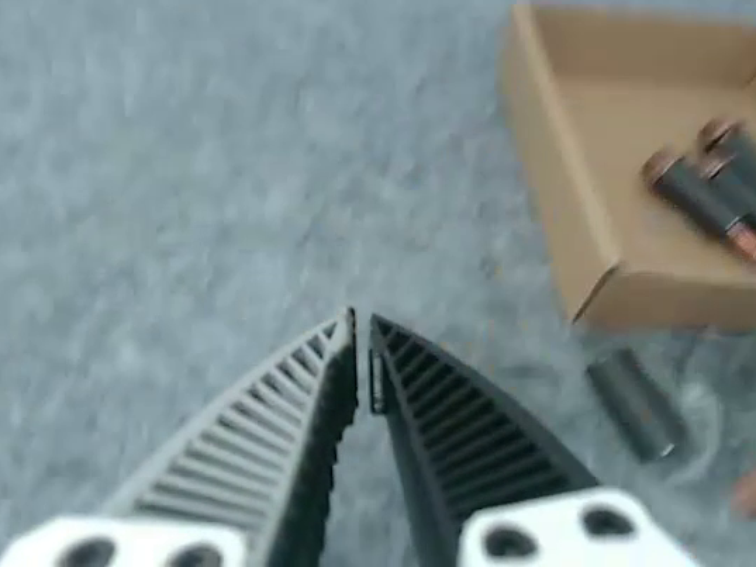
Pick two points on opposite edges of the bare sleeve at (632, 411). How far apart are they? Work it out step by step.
Real size ≈ 1.9 cm
Opposite edges: (614, 424), (663, 391)
Size in the image = √((663 - 614)² + (424 - 391)²) = 59 px
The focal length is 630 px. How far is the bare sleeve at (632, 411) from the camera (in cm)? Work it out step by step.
Distance = focal length · real size / size in the image = 630 · 1.9 / 59 = 20.3 cm
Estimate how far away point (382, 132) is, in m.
0.248
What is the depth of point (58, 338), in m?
0.188
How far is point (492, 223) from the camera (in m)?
0.229
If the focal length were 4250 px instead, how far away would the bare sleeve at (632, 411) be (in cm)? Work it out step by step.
Distance = focal length · real size / size in the image = 4250 · 1.9 / 59 = 136.9 cm
